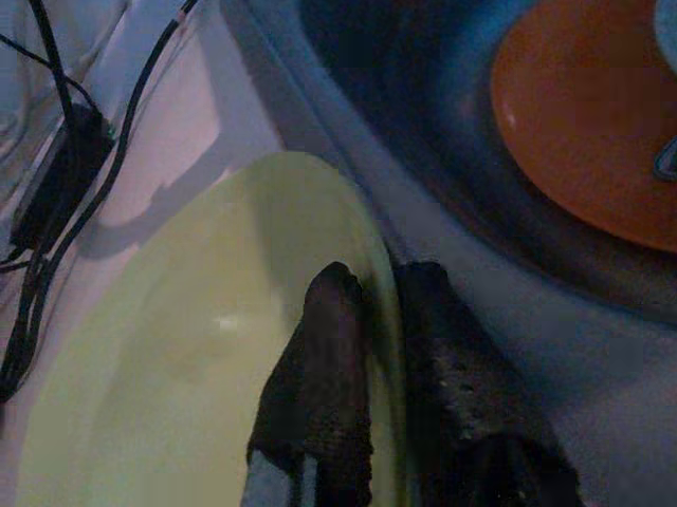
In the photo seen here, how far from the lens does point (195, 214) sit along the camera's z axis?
0.661 ft

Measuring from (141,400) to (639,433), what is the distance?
18.4 centimetres

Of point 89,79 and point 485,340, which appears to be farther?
point 89,79

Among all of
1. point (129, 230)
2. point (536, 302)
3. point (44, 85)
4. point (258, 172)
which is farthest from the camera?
point (44, 85)

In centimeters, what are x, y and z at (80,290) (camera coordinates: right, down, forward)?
(-18.3, 2.5, 30.3)

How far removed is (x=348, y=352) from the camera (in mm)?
68

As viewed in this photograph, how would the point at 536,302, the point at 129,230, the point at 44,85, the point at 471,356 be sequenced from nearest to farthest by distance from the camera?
the point at 471,356 → the point at 536,302 → the point at 129,230 → the point at 44,85

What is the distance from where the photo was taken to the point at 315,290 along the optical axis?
0.278 ft

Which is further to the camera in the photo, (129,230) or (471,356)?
(129,230)

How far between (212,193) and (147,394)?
0.305ft

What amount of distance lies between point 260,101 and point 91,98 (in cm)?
24.0

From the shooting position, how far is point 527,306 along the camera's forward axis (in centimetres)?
8.7

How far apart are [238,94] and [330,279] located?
0.184 m

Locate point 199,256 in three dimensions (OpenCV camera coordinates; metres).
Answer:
(-0.063, 0.000, 0.194)

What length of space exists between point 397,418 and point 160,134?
28.5 centimetres

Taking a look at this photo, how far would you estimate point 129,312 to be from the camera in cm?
21.1

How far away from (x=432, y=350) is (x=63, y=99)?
345 millimetres

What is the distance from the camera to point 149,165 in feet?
0.959

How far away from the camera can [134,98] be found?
1.090ft

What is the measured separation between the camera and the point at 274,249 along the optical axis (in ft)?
0.522

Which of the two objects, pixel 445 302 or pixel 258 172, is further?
pixel 258 172

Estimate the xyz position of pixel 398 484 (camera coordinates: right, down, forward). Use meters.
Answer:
(0.009, 0.037, 0.069)

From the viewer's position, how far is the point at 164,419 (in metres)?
0.176
